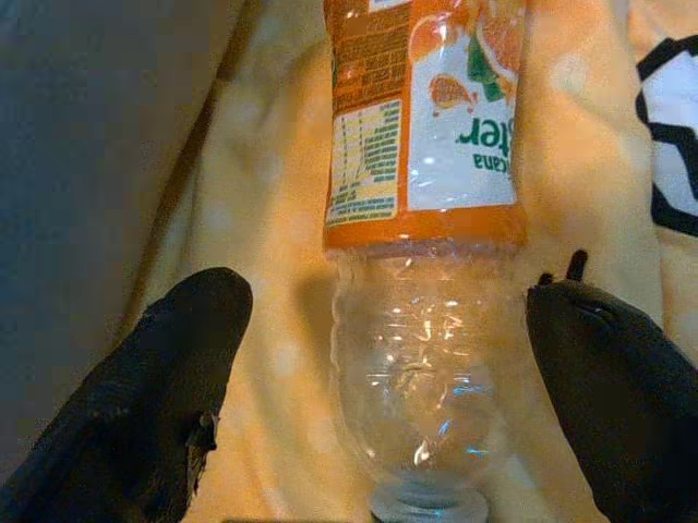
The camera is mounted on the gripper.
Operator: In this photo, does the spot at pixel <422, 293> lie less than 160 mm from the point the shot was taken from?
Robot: yes
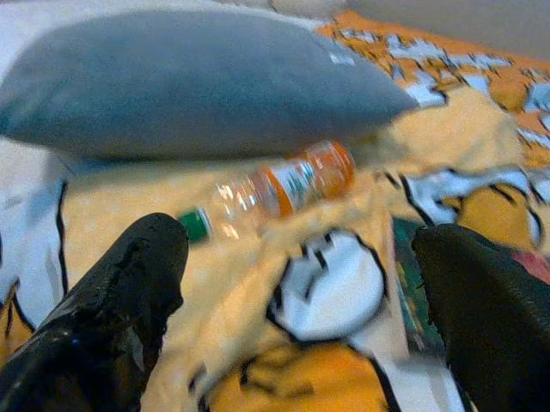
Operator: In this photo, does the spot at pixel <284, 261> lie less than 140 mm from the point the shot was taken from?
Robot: no
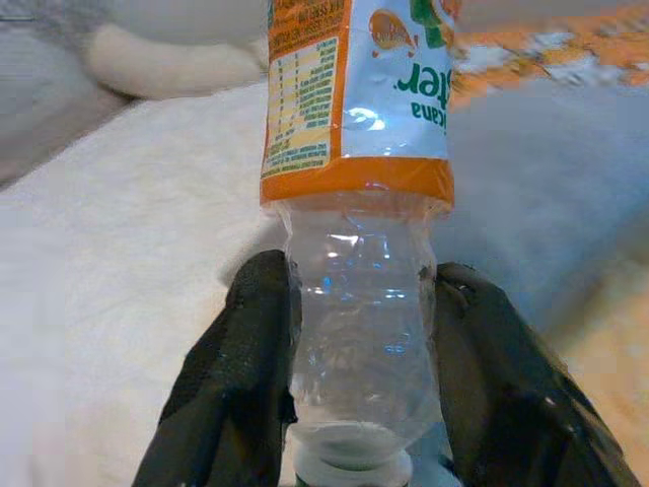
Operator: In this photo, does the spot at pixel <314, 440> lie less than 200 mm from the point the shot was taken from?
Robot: yes
